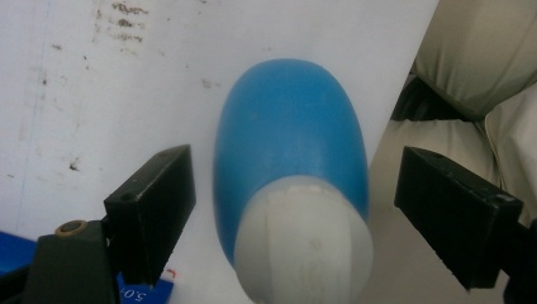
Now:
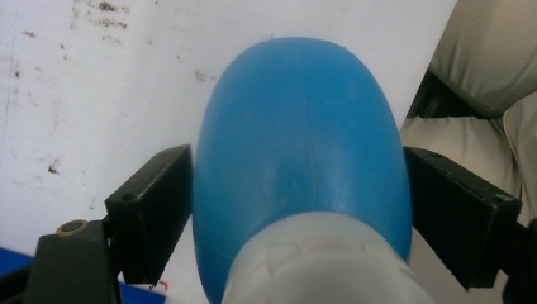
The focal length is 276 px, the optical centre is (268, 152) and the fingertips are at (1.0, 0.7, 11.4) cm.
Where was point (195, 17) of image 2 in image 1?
[202, 32]
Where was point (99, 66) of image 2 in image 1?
[117, 75]
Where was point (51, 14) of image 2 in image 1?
[76, 29]
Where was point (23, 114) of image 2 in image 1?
[48, 118]
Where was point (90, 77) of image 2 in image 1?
[109, 85]
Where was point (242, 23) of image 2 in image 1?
[244, 37]
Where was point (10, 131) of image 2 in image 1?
[37, 132]
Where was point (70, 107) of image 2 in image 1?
[90, 111]
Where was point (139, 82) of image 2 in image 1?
[152, 89]
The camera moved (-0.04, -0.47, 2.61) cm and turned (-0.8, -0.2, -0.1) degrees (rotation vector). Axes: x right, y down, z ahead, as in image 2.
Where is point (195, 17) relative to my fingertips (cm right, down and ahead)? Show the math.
In image 1: (202, 32)
Lens distortion: small
Corrected for the turn = (202, 32) rotated by (0.8, 0.2, 0.1) degrees = (203, 27)
Shift in y = 27 − 17 = 10 px
Pixels from centre = 27 − 152 = -125 px
Depth = (focal length × move down − pixels from centre × move ahead) ÷ shift = (276 × (-0.47) − (-125) × 2.61) ÷ 10 = (-129.72 − (-326.25)) ÷ 10 = 196.53 ÷ 10 = 19.7 cm
Right of the camera = (x − centre x) × depth ÷ focal length = (195 − 268) × 19.7 ÷ 276 = -5.2 cm
Down from the camera = (y − centre y) × depth ÷ focal length = (17 − 152) × 19.7 ÷ 276 = -9.6 cm
From the fingertips = (right, down, depth) − fingertips = (-5.2, -9.6, 19.7) − (1.0, 0.7, 11.4) = (-6.2, -10.3, 8.3) cm
Between the fingers? no
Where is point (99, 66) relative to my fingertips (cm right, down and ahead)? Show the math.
In image 1: (117, 75)
Lens distortion: small
Corrected for the turn = (117, 75) rotated by (0.8, 0.2, 0.1) degrees = (118, 71)
Shift in x = 118 − 99 = 19 px
Pixels from centre = 118 − 268 = -150 px
Depth = (focal length × move right − pixels from centre × move ahead) ÷ shift = (276 × (-0.04) − (-150) × 2.61) ÷ 19 = (-11.04 − (-391.5)) ÷ 19 = 380.46 ÷ 19 = 20.0 cm
Right of the camera ≈ -12.4 cm
Down from the camera ≈ -6.3 cm
From the fingertips = (right, down, depth) − fingertips = (-12.4, -6.3, 20.0) − (1.0, 0.7, 11.4) = (-13.4, -7.0, 8.6) cm
Between the fingers? no
